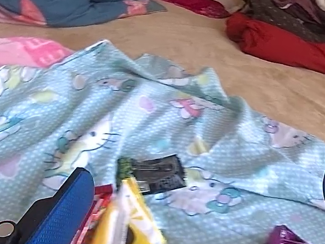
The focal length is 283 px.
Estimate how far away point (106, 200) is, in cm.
20.8
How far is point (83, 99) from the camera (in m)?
0.359
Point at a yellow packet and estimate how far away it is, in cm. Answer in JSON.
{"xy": [123, 237], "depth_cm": 19.6}
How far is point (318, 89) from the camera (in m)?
0.696
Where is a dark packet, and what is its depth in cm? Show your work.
Location: (155, 169)
Edge pixels: (116, 176), (185, 173)
Size in pixels = √((185 - 116)² + (176 - 173)²) = 69 px
Actual size ≈ 7.4 cm
Distance from the camera = focal length × actual size / size in pixels = 283 × 7.4 / 69 = 30.4 cm
